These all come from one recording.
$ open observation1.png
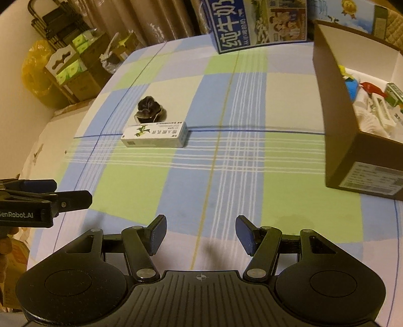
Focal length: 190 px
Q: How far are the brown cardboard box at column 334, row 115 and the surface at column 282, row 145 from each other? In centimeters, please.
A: 9.6 centimeters
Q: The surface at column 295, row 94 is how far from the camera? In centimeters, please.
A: Somewhere near 30.8 centimeters.
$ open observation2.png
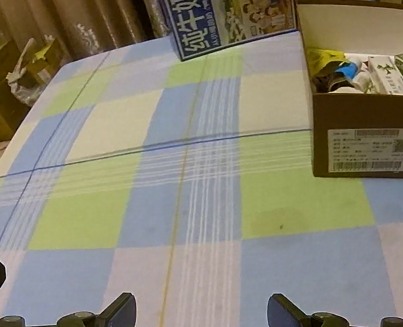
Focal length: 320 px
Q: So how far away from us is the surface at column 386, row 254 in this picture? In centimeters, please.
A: I'd say 27.9 centimeters.
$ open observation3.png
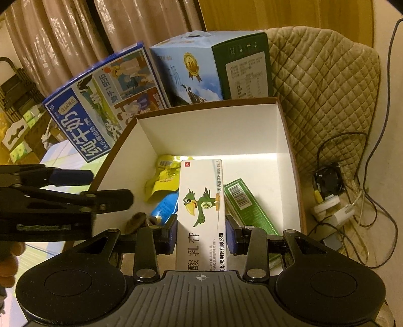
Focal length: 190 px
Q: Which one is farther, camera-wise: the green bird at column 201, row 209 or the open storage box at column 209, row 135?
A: The open storage box, it's more distant.
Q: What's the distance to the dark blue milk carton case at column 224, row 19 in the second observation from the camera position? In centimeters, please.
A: Maybe 63.8 centimeters.
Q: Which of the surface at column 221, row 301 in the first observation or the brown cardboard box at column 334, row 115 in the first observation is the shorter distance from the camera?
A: Pretty sure it's the surface at column 221, row 301 in the first observation.
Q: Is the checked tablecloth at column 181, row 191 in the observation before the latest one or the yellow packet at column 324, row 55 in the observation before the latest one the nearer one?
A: The checked tablecloth is the nearer one.
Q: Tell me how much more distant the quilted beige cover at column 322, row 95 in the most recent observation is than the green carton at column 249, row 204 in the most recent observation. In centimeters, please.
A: It's 17.8 centimeters deeper.
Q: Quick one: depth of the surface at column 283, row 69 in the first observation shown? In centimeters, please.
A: Roughly 35.0 centimeters.
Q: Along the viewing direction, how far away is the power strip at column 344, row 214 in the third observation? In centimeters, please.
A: Around 37.0 centimeters.
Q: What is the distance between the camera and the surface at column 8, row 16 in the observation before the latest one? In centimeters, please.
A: I'd estimate 157.1 centimeters.
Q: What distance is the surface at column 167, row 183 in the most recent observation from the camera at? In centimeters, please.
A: That's 30.8 centimeters.
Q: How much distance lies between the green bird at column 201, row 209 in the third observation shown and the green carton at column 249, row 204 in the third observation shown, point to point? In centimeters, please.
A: It comes to 10.2 centimeters.
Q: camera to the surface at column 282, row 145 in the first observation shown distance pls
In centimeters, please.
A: Depth: 26.8 centimeters.
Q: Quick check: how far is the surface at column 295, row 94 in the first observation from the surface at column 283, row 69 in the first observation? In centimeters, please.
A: The distance is about 9.5 centimeters.
